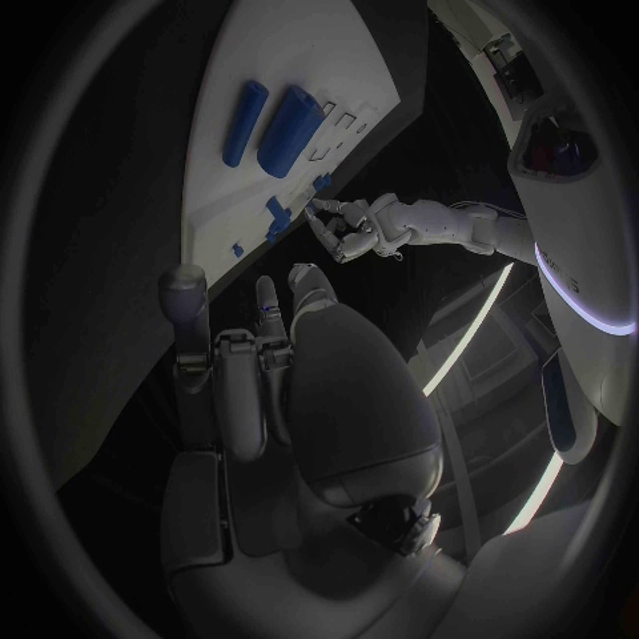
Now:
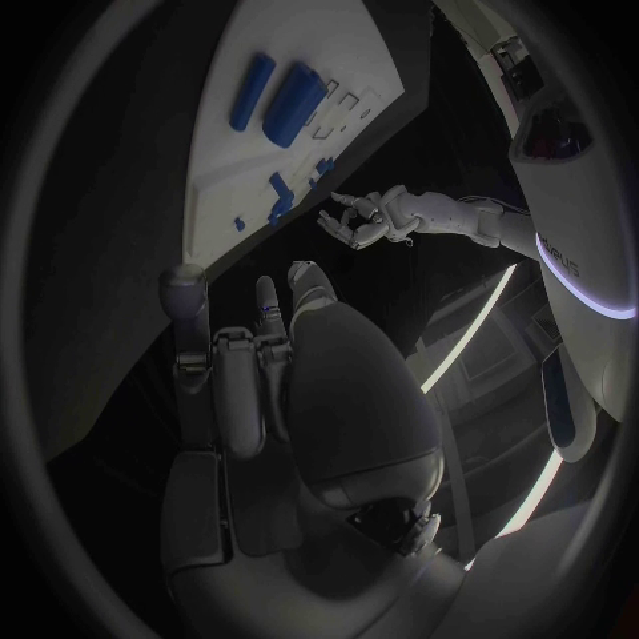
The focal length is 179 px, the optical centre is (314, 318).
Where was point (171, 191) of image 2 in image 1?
[166, 230]
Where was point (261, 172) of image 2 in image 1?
[257, 199]
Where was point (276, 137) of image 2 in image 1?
[272, 168]
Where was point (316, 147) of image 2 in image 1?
[312, 166]
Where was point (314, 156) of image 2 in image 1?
[311, 175]
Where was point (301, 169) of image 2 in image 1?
[298, 188]
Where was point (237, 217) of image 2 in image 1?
[235, 244]
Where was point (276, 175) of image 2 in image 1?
[272, 199]
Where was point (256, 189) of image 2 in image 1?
[252, 215]
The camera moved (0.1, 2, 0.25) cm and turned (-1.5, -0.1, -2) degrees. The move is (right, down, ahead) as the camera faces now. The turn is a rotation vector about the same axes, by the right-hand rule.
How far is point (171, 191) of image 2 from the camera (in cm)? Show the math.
Same point in image 1: (166, 230)
Lens distortion: too large to triangulate
Depth ≈ 10.5 cm
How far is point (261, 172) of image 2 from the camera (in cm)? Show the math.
Same point in image 1: (257, 199)
Lens distortion: too large to triangulate
Depth ≈ 18.0 cm
